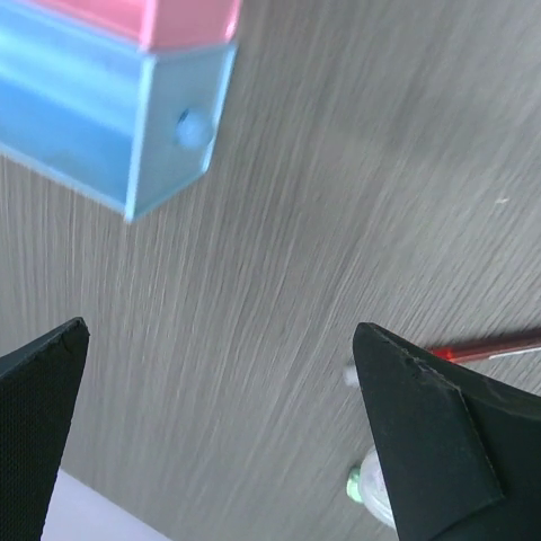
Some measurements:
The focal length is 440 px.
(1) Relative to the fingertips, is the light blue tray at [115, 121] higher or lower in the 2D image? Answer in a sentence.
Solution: The light blue tray at [115, 121] is higher in the 2D image.
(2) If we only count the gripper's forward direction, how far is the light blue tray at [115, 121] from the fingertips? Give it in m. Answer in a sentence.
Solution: Along the gripper's pointing direction, the light blue tray at [115, 121] lies ahead of the fingertips by 0.164 m.
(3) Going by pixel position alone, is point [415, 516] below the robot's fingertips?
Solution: Yes.
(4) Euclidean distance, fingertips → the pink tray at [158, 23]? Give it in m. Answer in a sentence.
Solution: The pink tray at [158, 23] is located 0.116 m from the end effector's fingertips.
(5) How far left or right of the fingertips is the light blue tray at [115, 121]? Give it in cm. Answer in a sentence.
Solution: The left-right offset of the light blue tray at [115, 121] with respect to the end effector is 6.9 cm left.
